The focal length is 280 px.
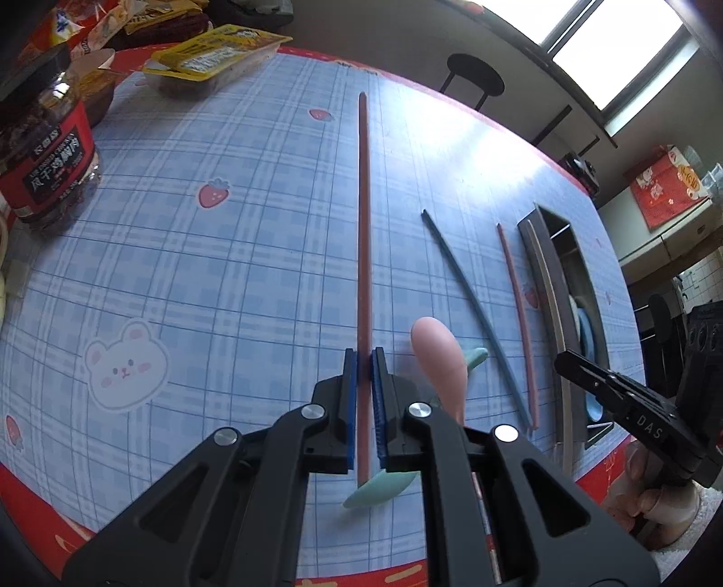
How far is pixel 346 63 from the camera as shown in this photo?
1.149ft

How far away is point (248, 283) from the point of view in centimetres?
16.9

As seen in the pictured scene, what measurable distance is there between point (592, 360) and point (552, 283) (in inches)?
4.43

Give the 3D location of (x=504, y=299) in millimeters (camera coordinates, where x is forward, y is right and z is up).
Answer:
(246, 139, -9)

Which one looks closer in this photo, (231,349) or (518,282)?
(231,349)

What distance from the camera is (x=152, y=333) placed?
134 millimetres

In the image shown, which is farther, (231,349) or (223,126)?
(223,126)

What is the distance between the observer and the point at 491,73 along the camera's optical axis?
2.377 ft

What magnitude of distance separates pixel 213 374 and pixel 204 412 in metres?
0.02

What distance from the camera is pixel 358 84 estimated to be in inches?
12.76

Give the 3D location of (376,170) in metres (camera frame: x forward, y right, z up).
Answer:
(0.253, 0.014, 0.115)

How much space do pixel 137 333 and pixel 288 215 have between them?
0.449 ft

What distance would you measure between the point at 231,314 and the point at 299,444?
0.12 meters

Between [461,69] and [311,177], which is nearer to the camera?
[311,177]

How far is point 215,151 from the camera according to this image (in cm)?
19.9

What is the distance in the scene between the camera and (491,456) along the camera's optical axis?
0.06m

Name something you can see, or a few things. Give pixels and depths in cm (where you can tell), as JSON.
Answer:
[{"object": "steel utensil tray", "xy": [558, 275], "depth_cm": 24.4}, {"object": "pink chopstick", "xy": [363, 217]}, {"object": "blue plaid bench", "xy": [226, 253], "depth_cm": 17.1}, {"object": "red-labelled jar", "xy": [45, 163]}, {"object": "pink spoon", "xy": [441, 357], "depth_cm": 16.9}, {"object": "dark blue chopstick", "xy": [480, 312], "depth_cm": 22.6}]

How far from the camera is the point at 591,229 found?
1.502 feet
